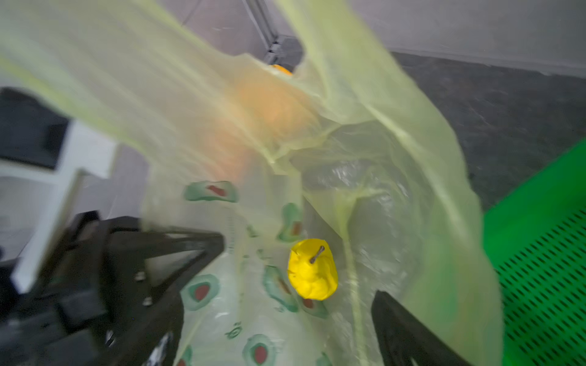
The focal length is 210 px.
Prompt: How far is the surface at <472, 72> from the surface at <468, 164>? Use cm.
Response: 15.3 cm

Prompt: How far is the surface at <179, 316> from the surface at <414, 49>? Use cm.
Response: 51.9 cm

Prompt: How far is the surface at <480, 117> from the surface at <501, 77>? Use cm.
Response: 6.9 cm

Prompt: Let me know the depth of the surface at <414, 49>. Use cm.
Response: 39.5 cm

